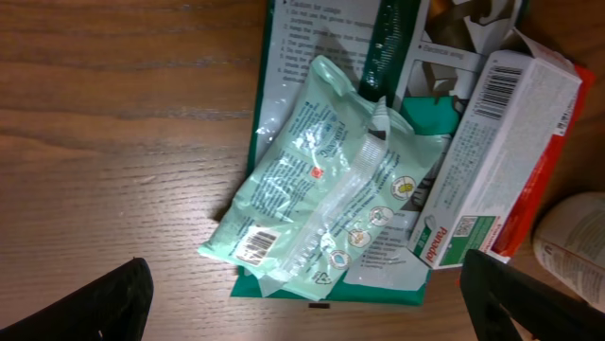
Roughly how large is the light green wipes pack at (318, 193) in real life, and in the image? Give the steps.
Real span ~ 12.6 cm
Edges: (259, 283), (382, 99)
Span in pixels = sqrt((382 - 259)**2 + (283 - 99)**2) = 221 px
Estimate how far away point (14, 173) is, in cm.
17.7
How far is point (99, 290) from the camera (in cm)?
7.3
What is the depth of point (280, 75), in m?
0.161
